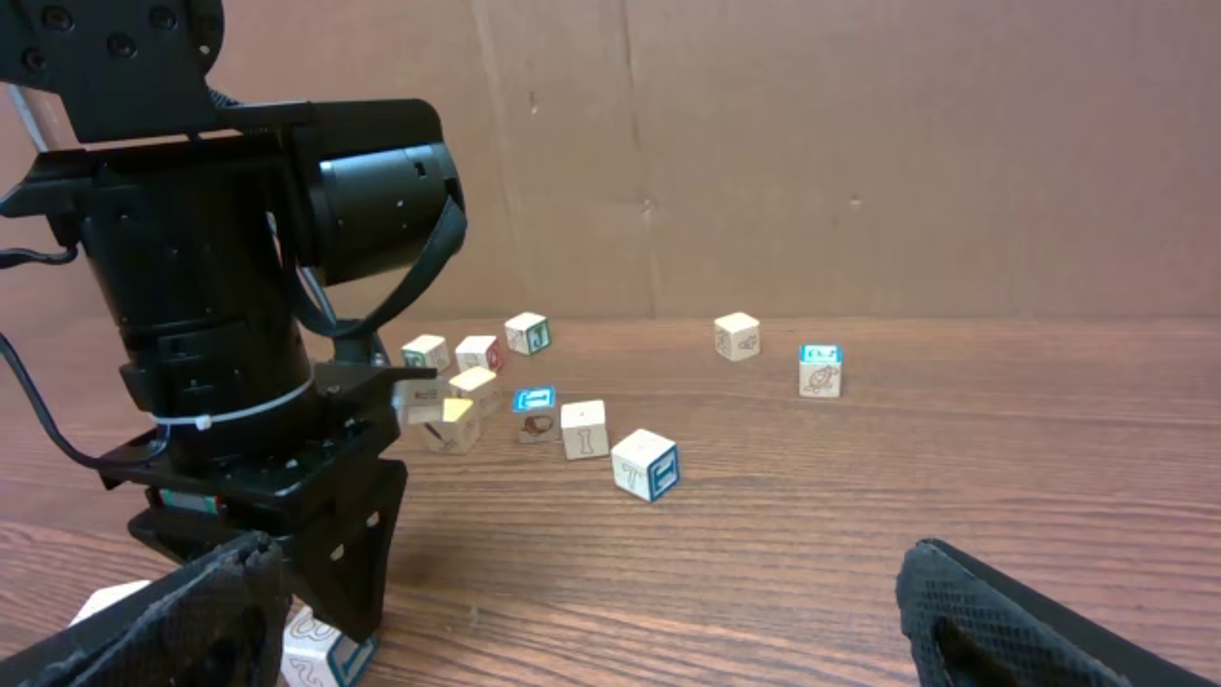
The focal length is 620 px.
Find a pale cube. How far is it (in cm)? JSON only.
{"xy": [645, 451], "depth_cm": 39.0}
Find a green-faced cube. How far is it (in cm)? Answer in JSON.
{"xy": [527, 331], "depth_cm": 59.5}
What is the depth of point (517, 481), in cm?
42.7
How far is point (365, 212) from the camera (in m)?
0.221
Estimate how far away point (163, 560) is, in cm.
39.5
